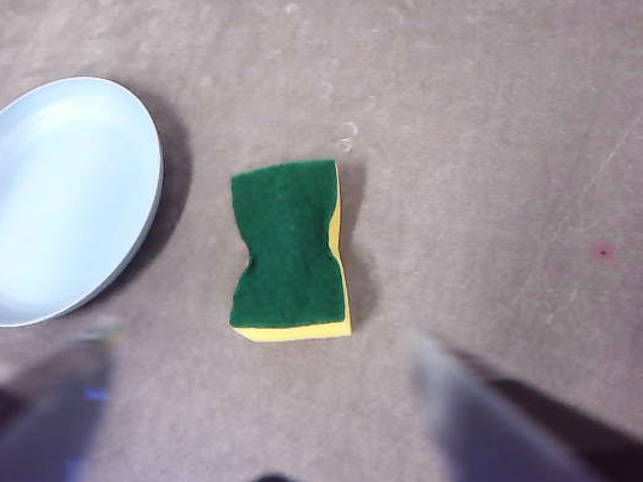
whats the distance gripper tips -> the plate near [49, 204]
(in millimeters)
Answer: approx. 348 mm
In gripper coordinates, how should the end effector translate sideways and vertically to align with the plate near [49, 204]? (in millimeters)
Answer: left: 169 mm, down: 65 mm
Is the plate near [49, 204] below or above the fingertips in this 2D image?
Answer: above
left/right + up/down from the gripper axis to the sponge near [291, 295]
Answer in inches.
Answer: right: 0.6 in, down: 2.8 in
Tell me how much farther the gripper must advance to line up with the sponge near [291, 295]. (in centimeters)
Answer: approx. 15.3 cm
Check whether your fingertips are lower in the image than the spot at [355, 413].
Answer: no
